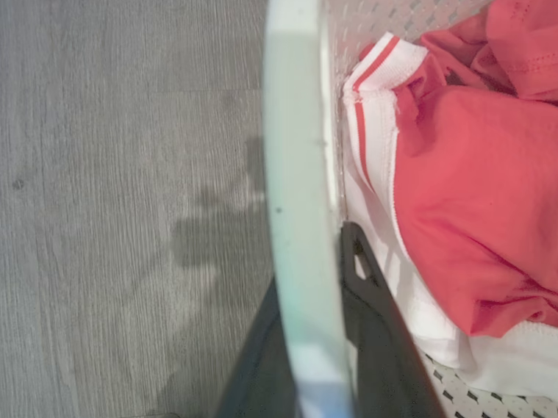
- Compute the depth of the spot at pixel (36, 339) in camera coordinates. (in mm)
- 388 mm.
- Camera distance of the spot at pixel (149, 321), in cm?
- 37.9 cm.
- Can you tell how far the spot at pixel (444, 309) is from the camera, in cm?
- 15.7 cm.
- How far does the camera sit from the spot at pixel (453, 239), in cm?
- 15.1 cm.
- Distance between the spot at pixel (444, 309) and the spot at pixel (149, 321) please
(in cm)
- 30.3 cm.
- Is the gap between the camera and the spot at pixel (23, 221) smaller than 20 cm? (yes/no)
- No.
